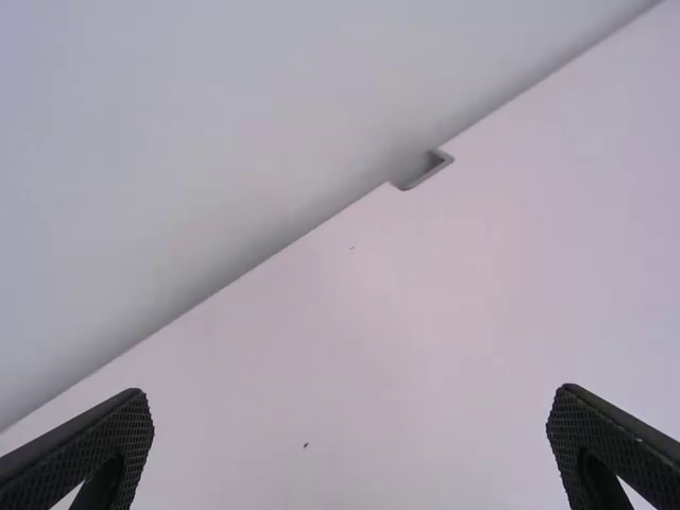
In this image, the depth of the spot at pixel (6, 190) is roughly 11 inches.
The z-distance from the camera to the spot at pixel (197, 469) is 11 inches.
Between the spot at pixel (546, 454) and the spot at pixel (574, 206), the one lying at greater depth is the spot at pixel (574, 206).
Looking at the spot at pixel (493, 18) and the spot at pixel (391, 292), the one further back is the spot at pixel (493, 18).
Relative to the camera, the spot at pixel (474, 183) sits at a depth of 16 inches.
Going straight from the spot at pixel (474, 183) to the spot at pixel (574, 206) covers 4 inches.
